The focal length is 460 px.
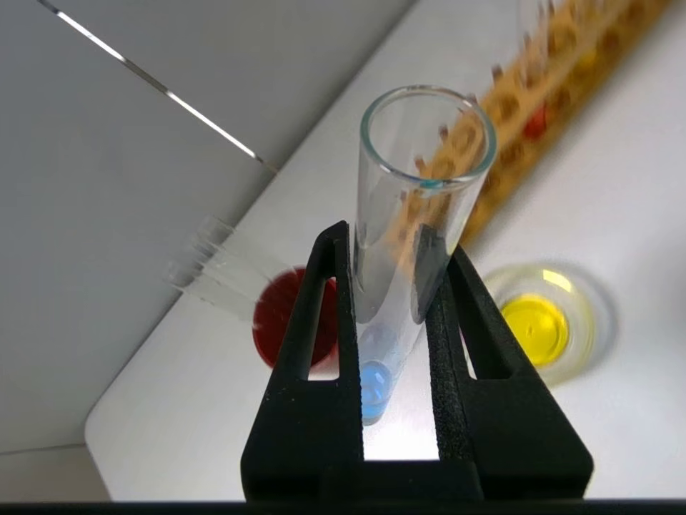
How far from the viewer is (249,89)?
0.440 m

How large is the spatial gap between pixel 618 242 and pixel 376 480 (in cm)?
35.4

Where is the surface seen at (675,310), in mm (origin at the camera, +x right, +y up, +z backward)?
(235, -38, -320)

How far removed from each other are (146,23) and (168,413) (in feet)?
1.260

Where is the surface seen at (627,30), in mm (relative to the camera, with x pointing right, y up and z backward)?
(230, 184, -366)

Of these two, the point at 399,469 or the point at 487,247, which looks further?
the point at 487,247

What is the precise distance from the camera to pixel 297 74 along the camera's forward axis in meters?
0.467

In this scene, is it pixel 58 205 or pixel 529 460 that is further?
pixel 58 205

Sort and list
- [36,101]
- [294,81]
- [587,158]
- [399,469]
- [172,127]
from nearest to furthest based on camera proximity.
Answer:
1. [399,469]
2. [36,101]
3. [587,158]
4. [172,127]
5. [294,81]

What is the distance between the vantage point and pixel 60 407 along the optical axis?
522mm

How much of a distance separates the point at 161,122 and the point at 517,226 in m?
0.319

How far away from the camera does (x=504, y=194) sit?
1.273 feet

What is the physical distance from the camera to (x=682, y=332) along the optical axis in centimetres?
31.5

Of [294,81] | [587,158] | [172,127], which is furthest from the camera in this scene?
[294,81]

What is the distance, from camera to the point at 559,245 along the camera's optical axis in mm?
366

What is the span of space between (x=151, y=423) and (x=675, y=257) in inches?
20.57

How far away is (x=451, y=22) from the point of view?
1.526 feet

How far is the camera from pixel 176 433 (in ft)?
1.616

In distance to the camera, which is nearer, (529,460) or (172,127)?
(529,460)

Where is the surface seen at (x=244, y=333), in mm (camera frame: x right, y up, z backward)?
(-104, -80, -487)

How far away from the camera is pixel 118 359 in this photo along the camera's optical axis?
1.767 feet

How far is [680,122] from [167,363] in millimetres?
540

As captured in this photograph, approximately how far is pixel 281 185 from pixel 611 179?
319 mm
